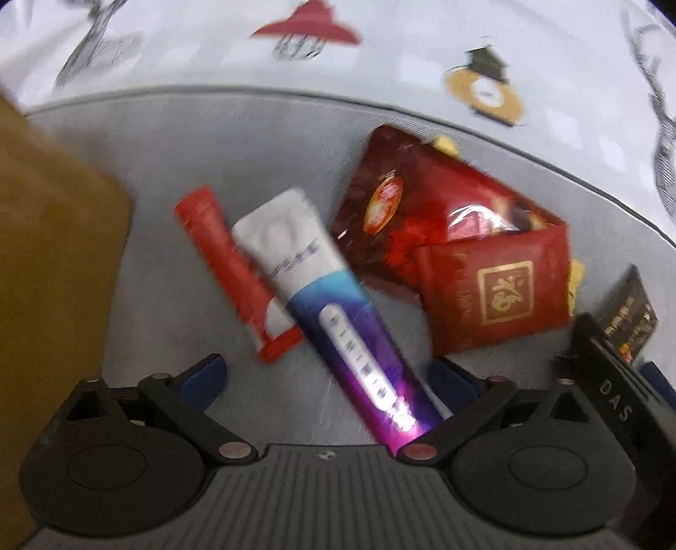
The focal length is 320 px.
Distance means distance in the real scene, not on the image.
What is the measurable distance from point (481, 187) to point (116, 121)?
24.2 centimetres

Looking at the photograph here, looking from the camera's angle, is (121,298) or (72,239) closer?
(72,239)

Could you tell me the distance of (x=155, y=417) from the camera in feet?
0.246

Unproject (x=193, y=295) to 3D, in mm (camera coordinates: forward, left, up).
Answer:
(148, 69, -7)

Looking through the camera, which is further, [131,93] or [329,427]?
[131,93]

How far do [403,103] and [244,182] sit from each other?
0.105m

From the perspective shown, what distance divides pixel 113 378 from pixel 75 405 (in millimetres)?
90

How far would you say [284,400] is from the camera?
0.454 feet

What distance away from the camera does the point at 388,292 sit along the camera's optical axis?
145mm

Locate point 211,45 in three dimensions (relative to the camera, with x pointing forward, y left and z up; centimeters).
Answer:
(17.3, 8.8, 17.7)

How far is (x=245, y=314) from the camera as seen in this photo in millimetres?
144

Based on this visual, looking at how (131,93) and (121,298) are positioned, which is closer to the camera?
(121,298)

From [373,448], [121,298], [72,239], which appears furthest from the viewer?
[121,298]

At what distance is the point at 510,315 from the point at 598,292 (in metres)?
0.092

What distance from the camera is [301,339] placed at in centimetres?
14.3

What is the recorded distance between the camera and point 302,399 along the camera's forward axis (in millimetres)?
139

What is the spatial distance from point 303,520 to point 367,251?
0.116m

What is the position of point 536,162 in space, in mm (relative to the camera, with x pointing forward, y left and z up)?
(160, -133, 78)

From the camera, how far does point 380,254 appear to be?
140 millimetres

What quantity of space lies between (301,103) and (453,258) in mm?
126

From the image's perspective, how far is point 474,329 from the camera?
128 millimetres

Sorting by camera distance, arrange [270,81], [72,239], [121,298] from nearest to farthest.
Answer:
[72,239]
[121,298]
[270,81]

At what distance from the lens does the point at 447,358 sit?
0.132 meters
